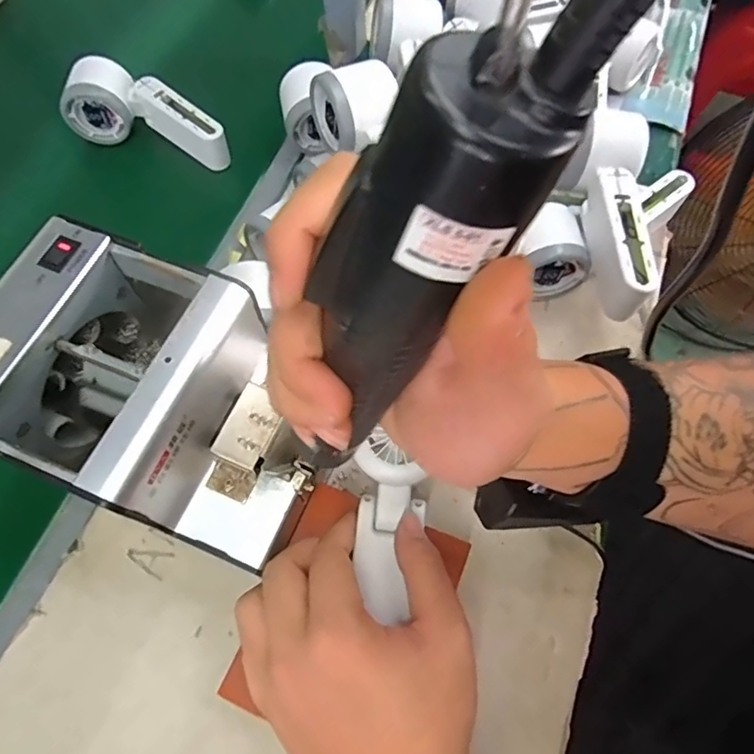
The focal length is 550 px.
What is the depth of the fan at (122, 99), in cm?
51.6
